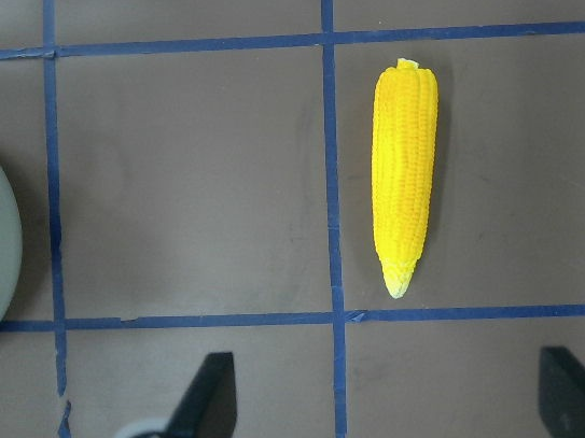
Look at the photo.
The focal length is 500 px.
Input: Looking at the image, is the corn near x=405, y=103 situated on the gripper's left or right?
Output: right
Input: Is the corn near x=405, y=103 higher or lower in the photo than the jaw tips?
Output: Higher.
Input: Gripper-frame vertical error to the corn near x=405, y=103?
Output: Up 93 mm.
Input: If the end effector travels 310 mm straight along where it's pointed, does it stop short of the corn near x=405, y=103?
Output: Nope.
